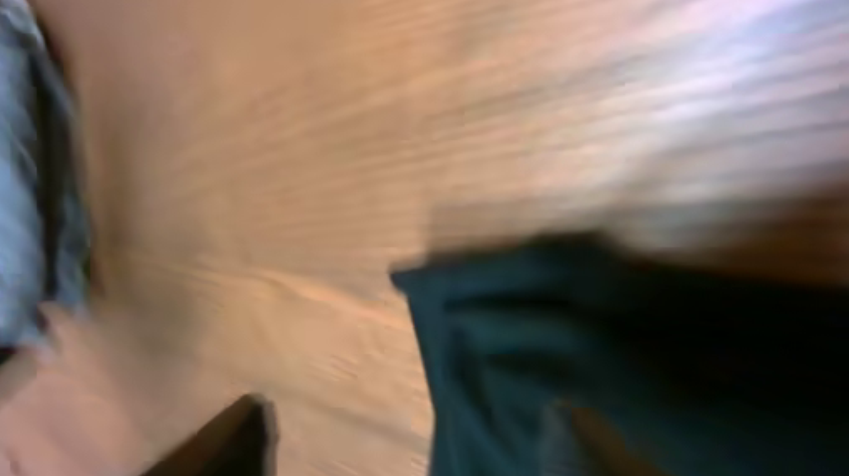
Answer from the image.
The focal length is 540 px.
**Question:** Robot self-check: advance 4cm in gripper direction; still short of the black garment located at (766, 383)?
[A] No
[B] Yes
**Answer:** B

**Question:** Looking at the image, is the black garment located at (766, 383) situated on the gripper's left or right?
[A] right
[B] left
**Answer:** A

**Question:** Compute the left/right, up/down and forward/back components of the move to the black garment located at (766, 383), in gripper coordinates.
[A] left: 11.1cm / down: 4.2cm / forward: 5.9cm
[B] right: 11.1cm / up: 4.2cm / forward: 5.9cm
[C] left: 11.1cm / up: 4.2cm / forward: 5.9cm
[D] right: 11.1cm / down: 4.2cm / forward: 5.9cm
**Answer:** D

